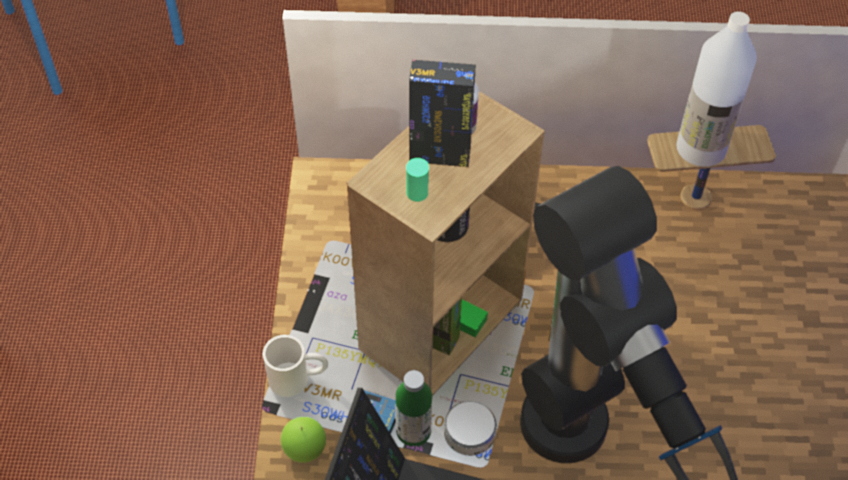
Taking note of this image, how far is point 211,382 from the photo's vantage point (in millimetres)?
2941

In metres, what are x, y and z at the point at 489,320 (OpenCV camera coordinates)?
(0.113, 0.139, 2.118)

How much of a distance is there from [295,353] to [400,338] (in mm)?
202

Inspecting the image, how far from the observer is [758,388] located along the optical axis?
2.052m

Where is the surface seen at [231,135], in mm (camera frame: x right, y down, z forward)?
(-534, -290, 3397)

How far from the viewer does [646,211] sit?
155.5 cm

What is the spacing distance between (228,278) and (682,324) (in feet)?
4.504

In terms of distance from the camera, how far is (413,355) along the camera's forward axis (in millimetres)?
1954

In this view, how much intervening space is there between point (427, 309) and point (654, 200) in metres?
0.658

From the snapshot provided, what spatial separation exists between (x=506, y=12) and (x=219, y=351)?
1.402 m

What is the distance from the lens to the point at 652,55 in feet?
7.369

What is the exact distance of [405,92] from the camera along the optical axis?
234.9 centimetres

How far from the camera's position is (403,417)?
6.271 ft

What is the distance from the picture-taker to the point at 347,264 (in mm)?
2192

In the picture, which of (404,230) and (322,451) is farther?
(322,451)

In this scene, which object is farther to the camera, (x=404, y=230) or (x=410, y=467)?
(x=410, y=467)

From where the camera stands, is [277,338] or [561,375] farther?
[277,338]

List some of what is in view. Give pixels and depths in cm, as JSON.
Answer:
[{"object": "box", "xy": [441, 112], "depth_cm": 165.4}, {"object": "bottle", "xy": [413, 410], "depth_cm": 188.6}]
